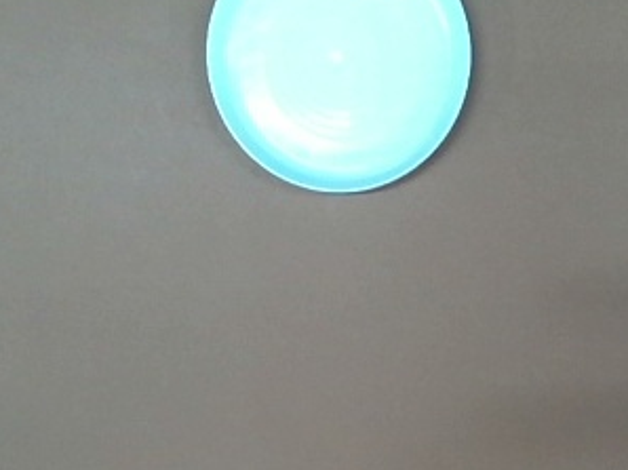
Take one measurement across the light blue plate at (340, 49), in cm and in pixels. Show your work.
Physical size ~ 18.5 cm
Opposite edges: (207, 54), (471, 54)
Size in pixels = 471 - 207 = 264 px
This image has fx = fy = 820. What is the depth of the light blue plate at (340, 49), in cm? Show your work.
Depth = focal length * physical size / size in pixels = 820 * 18.5 / 264 = 57.5 cm
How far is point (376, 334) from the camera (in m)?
0.626
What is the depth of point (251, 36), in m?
0.577
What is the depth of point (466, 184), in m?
0.602
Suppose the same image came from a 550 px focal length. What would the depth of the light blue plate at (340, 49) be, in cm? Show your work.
Depth = focal length * physical size / size in pixels = 550 * 18.5 / 264 = 38.5 cm
